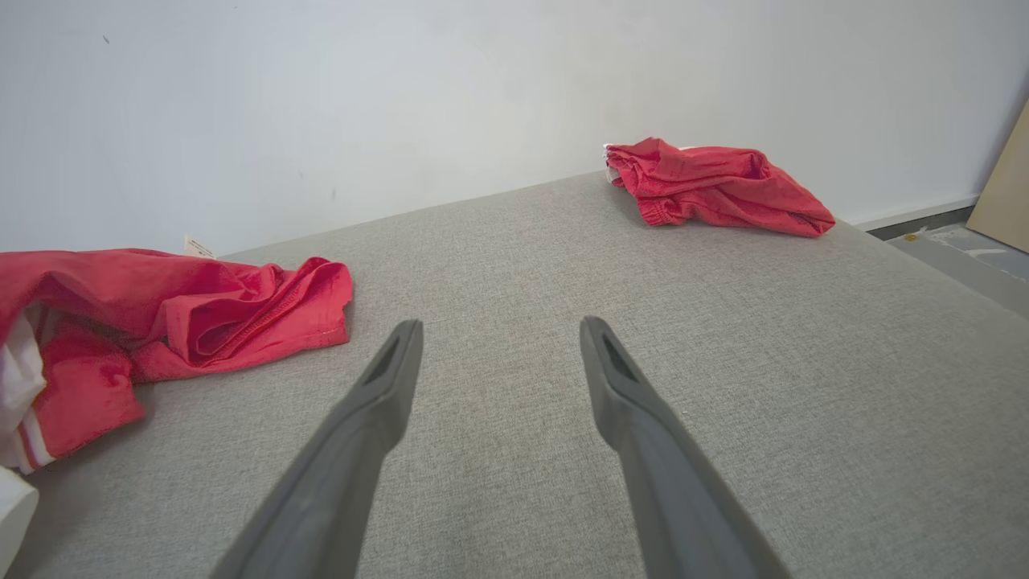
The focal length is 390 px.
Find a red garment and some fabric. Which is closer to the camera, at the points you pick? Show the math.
Red garment: pixel (719, 183), depth ≈ 29.1 cm
Fabric: pixel (834, 367), depth ≈ 19.8 cm
Compare the depths: 19.8 < 29.1
Closer to the camera: fabric
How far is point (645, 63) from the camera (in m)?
0.563
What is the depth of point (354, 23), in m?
0.480
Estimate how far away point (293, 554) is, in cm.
5.5
